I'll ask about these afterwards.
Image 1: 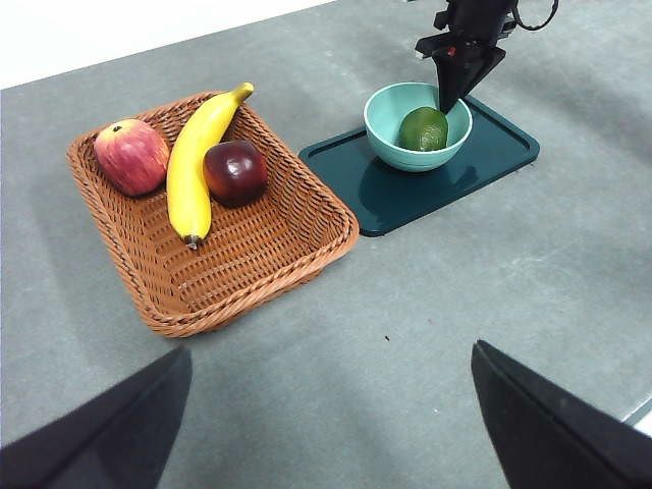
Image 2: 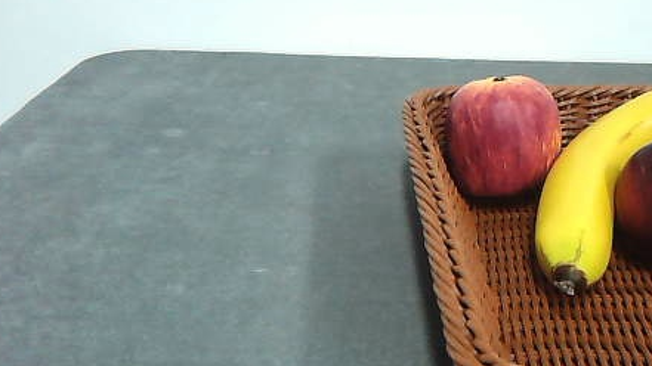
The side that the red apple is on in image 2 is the right.
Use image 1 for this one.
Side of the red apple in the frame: left.
